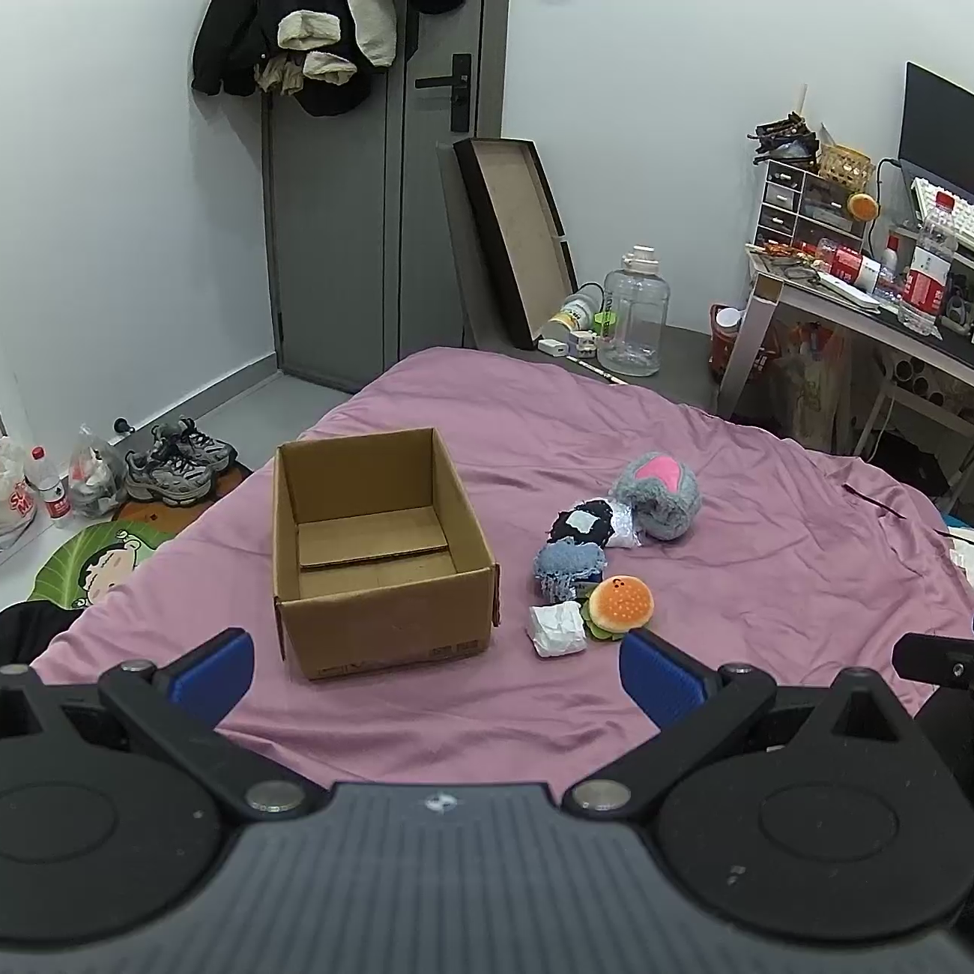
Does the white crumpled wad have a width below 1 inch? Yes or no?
No.

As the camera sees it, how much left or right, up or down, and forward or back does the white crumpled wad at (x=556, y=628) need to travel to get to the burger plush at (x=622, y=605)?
Right 2 inches, up 1 inch, forward 0 inches.

